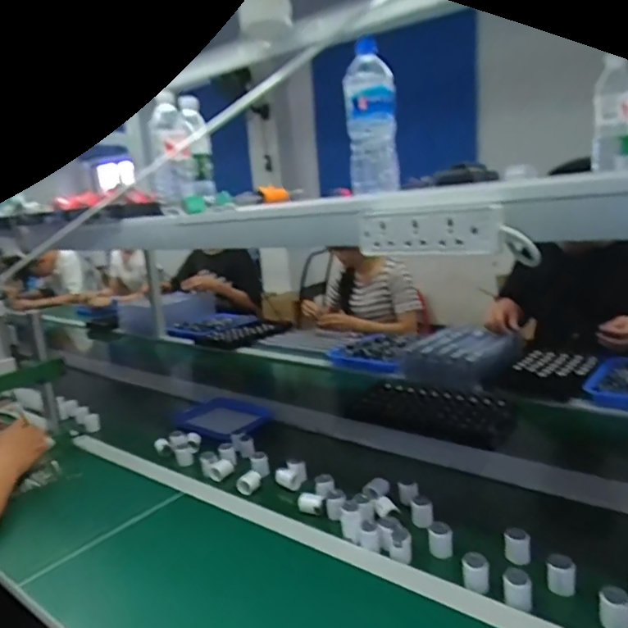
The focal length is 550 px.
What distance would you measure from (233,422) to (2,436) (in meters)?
0.505

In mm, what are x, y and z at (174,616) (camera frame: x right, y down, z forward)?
(-229, 496, 893)

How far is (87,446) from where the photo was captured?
1.196m

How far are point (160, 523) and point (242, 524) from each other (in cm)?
16.0

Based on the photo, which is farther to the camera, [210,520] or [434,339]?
[434,339]

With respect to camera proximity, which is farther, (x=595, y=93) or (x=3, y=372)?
(x=3, y=372)

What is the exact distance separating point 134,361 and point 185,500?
149.5 centimetres

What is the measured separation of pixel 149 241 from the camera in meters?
0.974

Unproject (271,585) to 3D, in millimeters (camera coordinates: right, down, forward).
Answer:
(-65, 420, 842)

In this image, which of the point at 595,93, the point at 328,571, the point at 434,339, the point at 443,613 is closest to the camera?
the point at 443,613

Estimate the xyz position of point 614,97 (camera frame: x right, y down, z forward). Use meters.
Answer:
(0.481, -0.347, 0.872)

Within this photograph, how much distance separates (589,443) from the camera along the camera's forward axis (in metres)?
1.302

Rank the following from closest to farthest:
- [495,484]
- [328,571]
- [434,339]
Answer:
[328,571] → [495,484] → [434,339]

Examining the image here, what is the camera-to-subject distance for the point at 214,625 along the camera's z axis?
86.8 cm

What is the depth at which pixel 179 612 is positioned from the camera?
894 millimetres

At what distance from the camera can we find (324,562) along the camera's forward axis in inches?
31.28

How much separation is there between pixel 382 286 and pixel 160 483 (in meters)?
1.117

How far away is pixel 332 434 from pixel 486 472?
0.345 m

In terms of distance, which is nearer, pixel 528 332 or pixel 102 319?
pixel 528 332

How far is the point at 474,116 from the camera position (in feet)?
6.898

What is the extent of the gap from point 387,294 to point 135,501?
116.2 centimetres

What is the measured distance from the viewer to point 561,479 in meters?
0.929

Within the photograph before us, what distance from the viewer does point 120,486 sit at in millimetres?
1047
